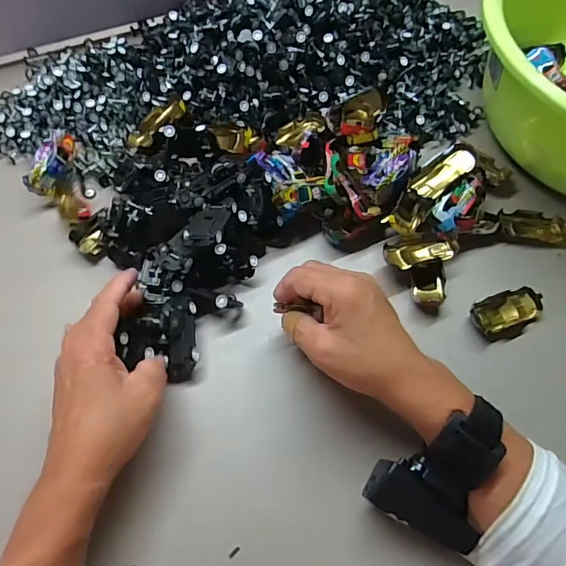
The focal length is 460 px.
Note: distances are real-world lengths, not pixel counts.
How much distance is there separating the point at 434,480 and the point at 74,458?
8.70 inches

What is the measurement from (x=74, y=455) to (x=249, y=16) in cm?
41.6

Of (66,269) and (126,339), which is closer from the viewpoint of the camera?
(126,339)

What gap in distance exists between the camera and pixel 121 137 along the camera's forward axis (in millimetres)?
466

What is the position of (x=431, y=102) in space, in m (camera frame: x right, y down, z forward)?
(0.163, -0.198, 0.504)

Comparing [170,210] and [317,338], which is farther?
[170,210]

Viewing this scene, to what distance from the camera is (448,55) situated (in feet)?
1.77

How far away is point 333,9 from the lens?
18.62 inches

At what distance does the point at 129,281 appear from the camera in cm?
33.8

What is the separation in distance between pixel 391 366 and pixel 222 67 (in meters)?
0.33

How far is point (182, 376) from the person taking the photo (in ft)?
1.18

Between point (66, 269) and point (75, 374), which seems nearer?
point (75, 374)

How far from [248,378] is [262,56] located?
310 millimetres

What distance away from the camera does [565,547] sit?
26.8 cm

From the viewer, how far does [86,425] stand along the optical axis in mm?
275

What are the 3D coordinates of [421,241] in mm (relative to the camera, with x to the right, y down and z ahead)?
(124, -37, 413)

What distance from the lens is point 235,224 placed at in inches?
15.37

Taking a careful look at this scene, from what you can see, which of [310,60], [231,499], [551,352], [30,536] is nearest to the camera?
[30,536]

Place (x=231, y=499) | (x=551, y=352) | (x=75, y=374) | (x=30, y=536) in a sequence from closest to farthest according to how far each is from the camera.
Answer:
(x=30, y=536)
(x=75, y=374)
(x=231, y=499)
(x=551, y=352)

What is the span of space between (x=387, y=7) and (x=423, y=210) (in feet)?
0.85

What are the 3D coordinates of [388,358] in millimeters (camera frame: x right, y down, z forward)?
(66, 47, 287)

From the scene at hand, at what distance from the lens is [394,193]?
0.41 meters

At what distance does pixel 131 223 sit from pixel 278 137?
0.556 ft
